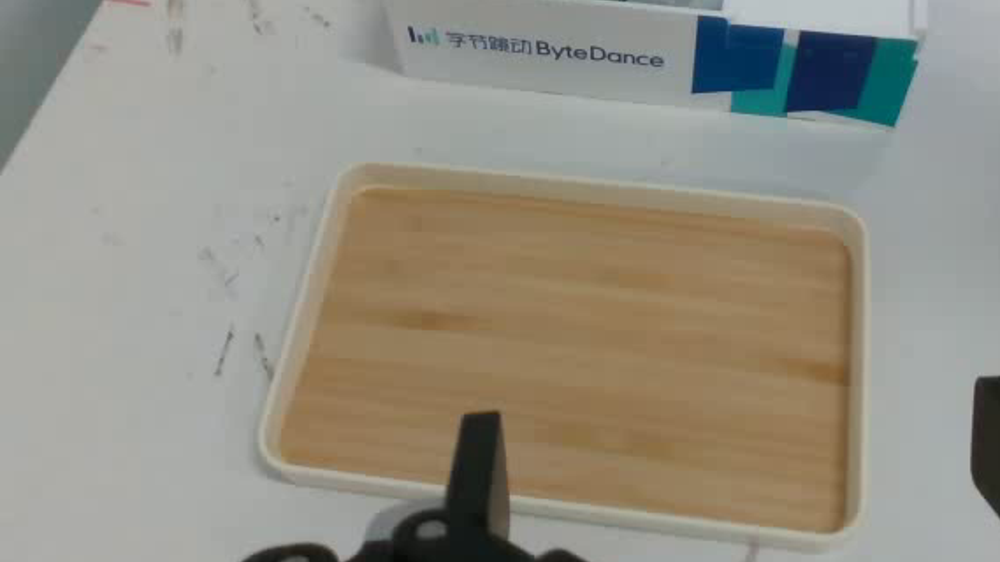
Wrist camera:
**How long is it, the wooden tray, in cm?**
The physical length of the wooden tray comes to roughly 29.9 centimeters.

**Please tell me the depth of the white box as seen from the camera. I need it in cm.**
The depth at the white box is 60.4 centimeters.

